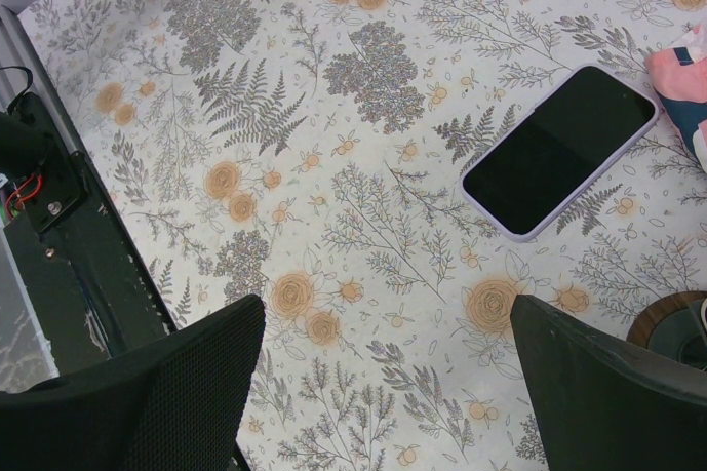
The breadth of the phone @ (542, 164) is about 3.0 inches.
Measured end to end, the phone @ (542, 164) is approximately 5.9 inches.
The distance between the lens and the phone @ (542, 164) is 13.5 inches.
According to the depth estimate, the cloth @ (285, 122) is 17.3 inches from the camera.
